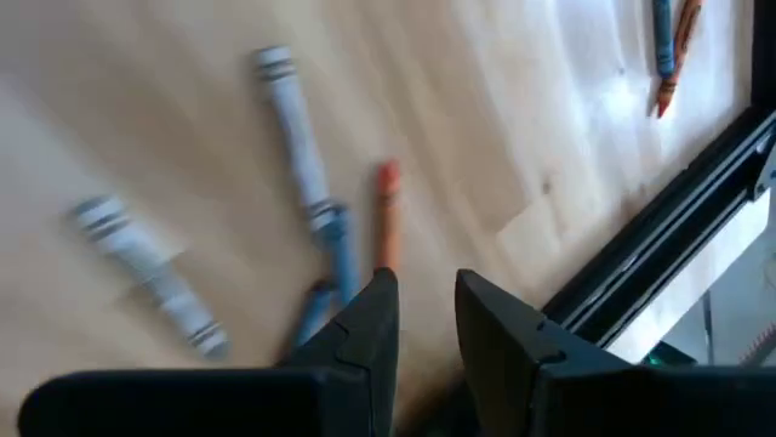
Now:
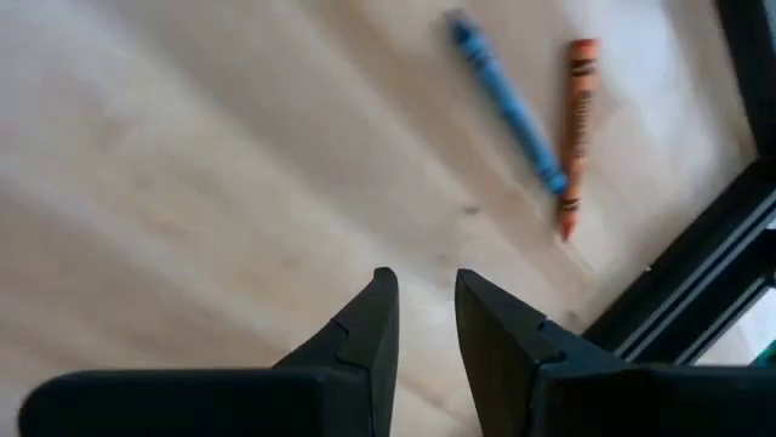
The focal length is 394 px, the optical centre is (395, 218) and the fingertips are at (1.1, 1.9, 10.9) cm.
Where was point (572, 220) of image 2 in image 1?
[668, 100]
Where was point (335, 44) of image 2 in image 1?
out of view
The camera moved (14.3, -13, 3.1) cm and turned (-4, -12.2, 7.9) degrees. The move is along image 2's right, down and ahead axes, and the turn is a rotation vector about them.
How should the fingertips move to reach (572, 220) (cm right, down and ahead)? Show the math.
In image 1: (668, 100)
Lens distortion: small
Corrected for the turn = (668, 100) rotated by (4, 12.2, -7.9) degrees = (801, -10)
Parallax in y = -10 − 220 = -230 px
Pixels from centre = -10 − 218 = -228 px
Depth = (focal length × move down − pixels from centre × move ahead) / parallax = (394 × (-13) − (-228) × 3.1) / (-230) = (-5122 − (-706.8)) / (-230) = -4415.2 / (-230) = 19.2 cm
Right of the camera = (x − centre x) × depth / focal length = (572 − 395) × 19.2 / 394 = 8.6 cm
Down from the camera = (y − centre y) × depth / focal length = (220 − 218) × 19.2 / 394 = 0.1 cm
From the fingertips = (right, down, depth) − fingertips = (8.6, 0.1, 19.2) − (1.1, 1.9, 10.9) = (7.5, -1.8, 8.3) cm
Between the fingers? no
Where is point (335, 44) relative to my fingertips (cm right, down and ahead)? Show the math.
In image 1: out of view, so can't triangulate
Estimated depth ≈ 13.2 cm
Right of the camera = (x − centre x) × depth / focal length = (335 − 395) × 13.2 / 394 = -2.0 cm
Down from the camera = (y − centre y) × depth / focal length = (44 − 218) × 13.2 / 394 = -5.8 cm
From the fingertips = (right, down, depth) − fingertips = (-2.0, -5.8, 13.2) − (1.1, 1.9, 10.9) = (-3.1, -7.7, 2.3) cm
Between the fingers? no
